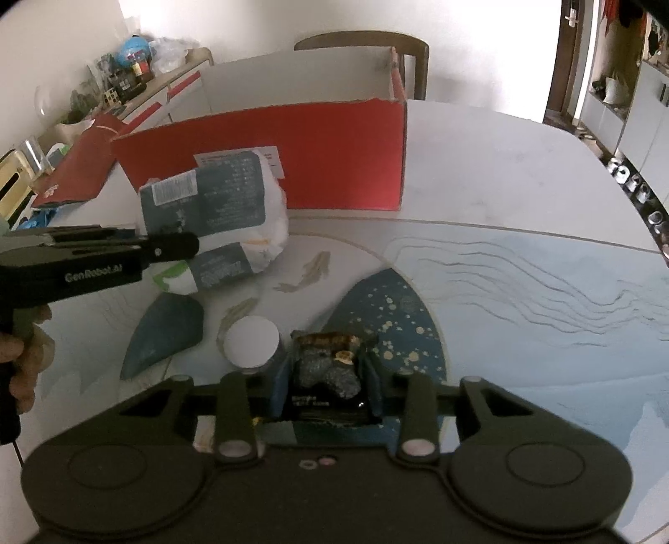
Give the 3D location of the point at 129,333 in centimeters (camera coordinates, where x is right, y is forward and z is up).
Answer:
(-17.2, 23.0, -4.1)

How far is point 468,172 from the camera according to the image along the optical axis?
0.993 feet

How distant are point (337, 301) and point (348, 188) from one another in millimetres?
101

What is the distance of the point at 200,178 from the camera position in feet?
0.644

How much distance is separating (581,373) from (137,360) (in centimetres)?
34.3

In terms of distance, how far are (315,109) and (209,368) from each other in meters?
0.199

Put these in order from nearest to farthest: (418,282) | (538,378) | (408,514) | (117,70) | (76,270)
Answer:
(408,514) → (76,270) → (538,378) → (418,282) → (117,70)

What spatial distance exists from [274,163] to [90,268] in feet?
0.566

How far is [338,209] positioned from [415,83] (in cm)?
87.2

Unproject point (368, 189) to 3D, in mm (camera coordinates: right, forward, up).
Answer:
(35, 257, 83)

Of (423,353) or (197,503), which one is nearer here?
(197,503)

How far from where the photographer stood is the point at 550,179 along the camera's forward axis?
28.9 centimetres

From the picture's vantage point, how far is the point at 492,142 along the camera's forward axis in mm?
338

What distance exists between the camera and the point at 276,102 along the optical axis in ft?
1.269

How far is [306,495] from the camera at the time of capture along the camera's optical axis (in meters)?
0.045

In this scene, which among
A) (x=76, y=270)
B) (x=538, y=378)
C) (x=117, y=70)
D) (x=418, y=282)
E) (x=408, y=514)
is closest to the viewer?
(x=408, y=514)

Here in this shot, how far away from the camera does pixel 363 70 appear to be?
0.331 m

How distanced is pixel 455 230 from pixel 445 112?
0.262 m

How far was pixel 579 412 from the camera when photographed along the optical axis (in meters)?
0.150

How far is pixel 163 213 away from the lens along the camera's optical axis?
189 millimetres

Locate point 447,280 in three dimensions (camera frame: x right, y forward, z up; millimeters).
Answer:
(91, 226, 4)

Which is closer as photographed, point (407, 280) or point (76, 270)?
point (76, 270)

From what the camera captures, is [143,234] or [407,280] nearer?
[143,234]
